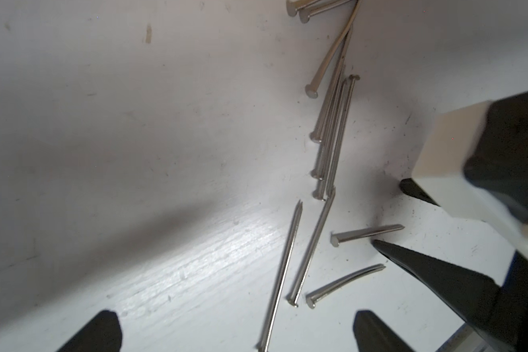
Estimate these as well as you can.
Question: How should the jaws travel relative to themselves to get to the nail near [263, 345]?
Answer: 1.4 cm right; 7.3 cm down; 3.7 cm forward

